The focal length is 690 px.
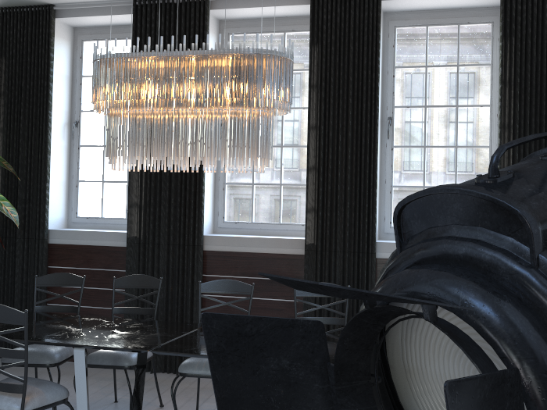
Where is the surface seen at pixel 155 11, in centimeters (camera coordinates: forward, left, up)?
(616, 105, 172)

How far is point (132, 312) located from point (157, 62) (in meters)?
2.00

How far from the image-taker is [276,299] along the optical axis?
589 centimetres

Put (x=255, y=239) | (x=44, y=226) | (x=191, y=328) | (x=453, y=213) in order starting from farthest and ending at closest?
(x=44, y=226) → (x=255, y=239) → (x=191, y=328) → (x=453, y=213)

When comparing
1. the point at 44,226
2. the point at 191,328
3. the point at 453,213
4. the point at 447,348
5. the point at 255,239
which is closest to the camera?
the point at 453,213

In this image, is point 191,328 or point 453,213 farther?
point 191,328

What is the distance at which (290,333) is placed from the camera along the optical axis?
650mm

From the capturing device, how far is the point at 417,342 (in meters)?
0.69

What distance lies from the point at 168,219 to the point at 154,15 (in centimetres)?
181

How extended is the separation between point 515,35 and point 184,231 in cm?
318

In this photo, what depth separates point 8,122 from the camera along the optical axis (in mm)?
6597

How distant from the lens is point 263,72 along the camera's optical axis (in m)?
3.95

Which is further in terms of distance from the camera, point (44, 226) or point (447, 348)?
point (44, 226)

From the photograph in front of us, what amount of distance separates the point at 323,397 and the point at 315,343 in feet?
0.18

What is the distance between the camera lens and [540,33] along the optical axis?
17.0 feet

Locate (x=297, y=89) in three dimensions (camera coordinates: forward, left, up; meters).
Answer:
(6.22, -0.22, 1.04)

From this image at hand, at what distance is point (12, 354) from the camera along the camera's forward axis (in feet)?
12.0

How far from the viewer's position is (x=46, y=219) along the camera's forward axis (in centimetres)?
648

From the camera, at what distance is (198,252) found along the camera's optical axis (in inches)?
238

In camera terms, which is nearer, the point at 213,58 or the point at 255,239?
the point at 213,58

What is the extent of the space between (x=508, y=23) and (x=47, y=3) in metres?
4.11

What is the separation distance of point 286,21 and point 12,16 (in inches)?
103

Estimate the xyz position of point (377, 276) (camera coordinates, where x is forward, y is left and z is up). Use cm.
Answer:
(564, -85, -58)
